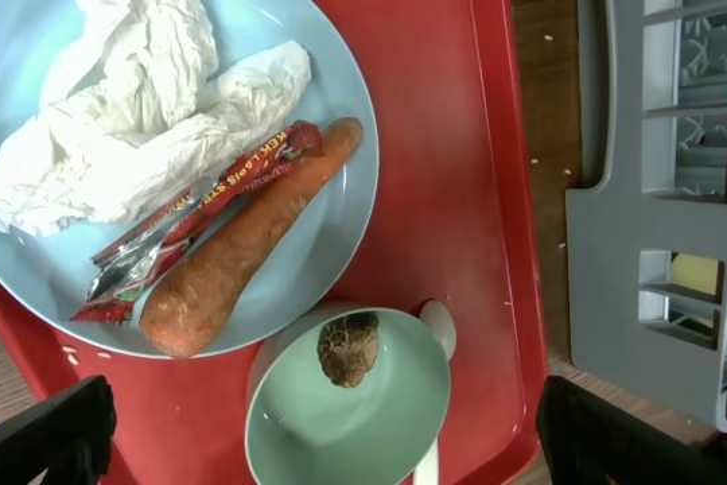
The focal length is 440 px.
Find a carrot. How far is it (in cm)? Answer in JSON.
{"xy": [191, 301], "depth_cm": 18.8}
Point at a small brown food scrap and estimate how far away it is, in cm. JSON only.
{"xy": [348, 345], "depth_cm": 23.7}
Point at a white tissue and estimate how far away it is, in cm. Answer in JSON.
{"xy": [123, 140], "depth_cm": 16.0}
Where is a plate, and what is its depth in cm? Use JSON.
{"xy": [19, 34], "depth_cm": 16.1}
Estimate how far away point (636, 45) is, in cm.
24.8
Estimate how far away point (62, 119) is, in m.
0.16
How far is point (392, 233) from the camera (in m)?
0.27
